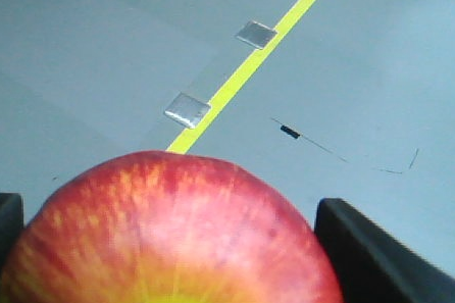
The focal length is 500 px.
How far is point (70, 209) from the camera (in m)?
0.10
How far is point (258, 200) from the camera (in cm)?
10.5
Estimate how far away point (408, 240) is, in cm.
135.7
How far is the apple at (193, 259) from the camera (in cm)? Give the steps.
Actual size ~ 6.6 cm
Endpoints: (7, 259), (327, 259)
Size in pixels = 327 - 7 = 320 px
Distance from the camera = focal length * actual size / size in pixels = 500 * 6.6 / 320 = 10.3 cm
